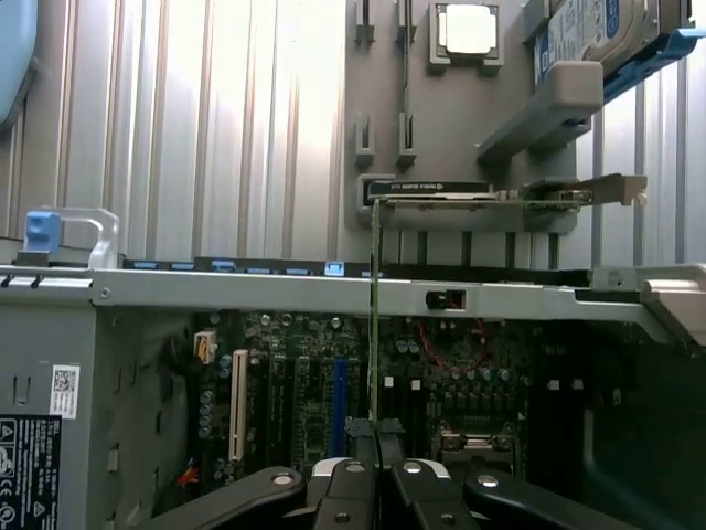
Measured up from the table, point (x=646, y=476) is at 6.7 cm.
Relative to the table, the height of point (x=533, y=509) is 28.4 cm.
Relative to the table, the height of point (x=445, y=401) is 0.0 cm.
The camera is 36.8 cm above the table.
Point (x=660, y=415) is 8.4 cm above the table.
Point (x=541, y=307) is 15.2 cm above the table.
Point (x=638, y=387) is 6.3 cm above the table.
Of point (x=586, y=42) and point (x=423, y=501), point (x=423, y=501) is higher.
